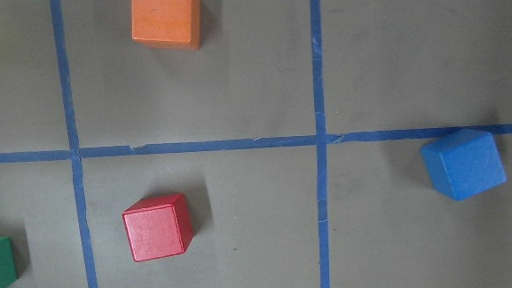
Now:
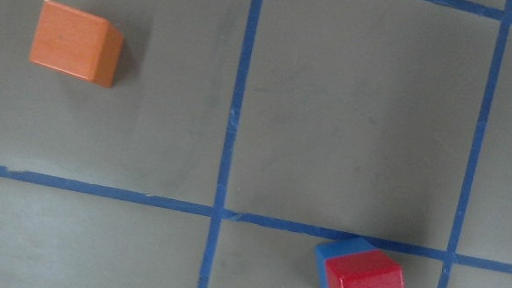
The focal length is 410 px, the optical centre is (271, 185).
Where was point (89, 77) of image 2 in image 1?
[187, 40]
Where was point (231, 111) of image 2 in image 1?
[312, 40]
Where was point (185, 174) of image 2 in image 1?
[284, 111]
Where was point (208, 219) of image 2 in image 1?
[314, 147]
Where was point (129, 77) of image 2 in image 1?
[212, 34]
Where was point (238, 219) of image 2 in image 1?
[341, 140]
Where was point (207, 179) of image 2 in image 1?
[304, 110]
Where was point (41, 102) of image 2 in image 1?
[142, 79]
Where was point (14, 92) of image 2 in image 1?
[118, 76]
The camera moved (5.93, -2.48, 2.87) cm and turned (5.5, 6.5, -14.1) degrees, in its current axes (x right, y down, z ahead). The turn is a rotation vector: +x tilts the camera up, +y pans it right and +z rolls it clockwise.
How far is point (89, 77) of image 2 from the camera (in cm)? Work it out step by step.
Same point in image 1: (187, 40)
Lens distortion: small
Without the rotation = (187, 40) rotated by (-5.5, -6.5, 14.1) degrees = (174, 58)
Shift in x = 174 - 89 = 85 px
Pixels from centre = 174 - 271 = -97 px
Depth = (focal length · move right - pixels from centre · move ahead) / shift = (410 · 5.93 - (-97) · 2.87) / 85 = (2431.3 - (-278.39)) / 85 = 2709.69 / 85 = 31.9 cm
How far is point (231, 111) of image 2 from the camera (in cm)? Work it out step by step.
Same point in image 1: (312, 40)
Lens distortion: small
Without the rotation = (312, 40) rotated by (-5.5, -6.5, 14.1) degrees = (293, 92)
Shift in x = 293 - 231 = 62 px
Pixels from centre = 293 - 271 = 22 px
Depth = (focal length · move right - pixels from centre · move ahead) / shift = (410 · 5.93 - 22 · 2.87) / 62 = (2431.3 - 63.14) / 62 = 2368.16 / 62 = 38.2 cm
